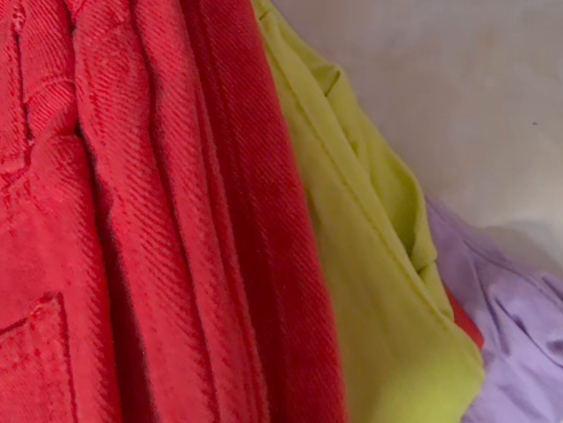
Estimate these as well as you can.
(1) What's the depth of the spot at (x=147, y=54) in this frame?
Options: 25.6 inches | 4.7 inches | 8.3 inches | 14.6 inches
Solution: 4.7 inches
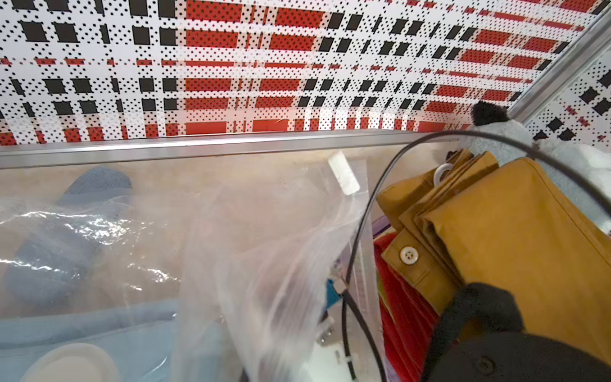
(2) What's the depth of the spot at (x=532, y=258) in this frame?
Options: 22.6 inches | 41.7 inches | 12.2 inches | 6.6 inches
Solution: 12.2 inches
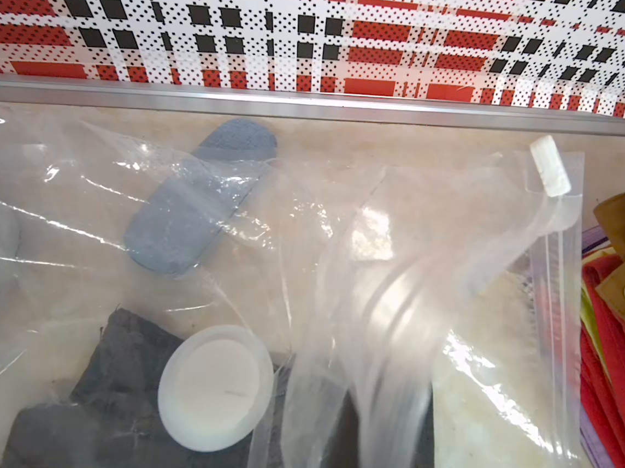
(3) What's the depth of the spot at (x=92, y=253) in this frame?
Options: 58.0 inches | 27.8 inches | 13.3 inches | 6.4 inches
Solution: 13.3 inches
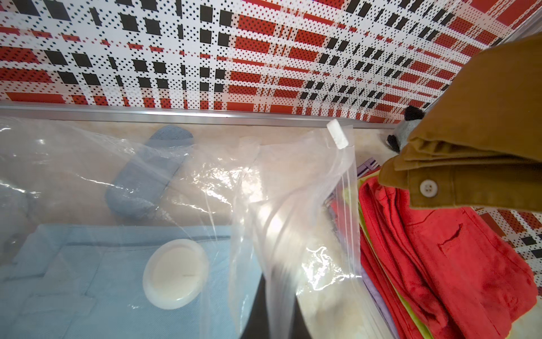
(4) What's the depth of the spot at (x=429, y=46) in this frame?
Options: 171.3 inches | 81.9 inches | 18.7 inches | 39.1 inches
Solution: 18.7 inches
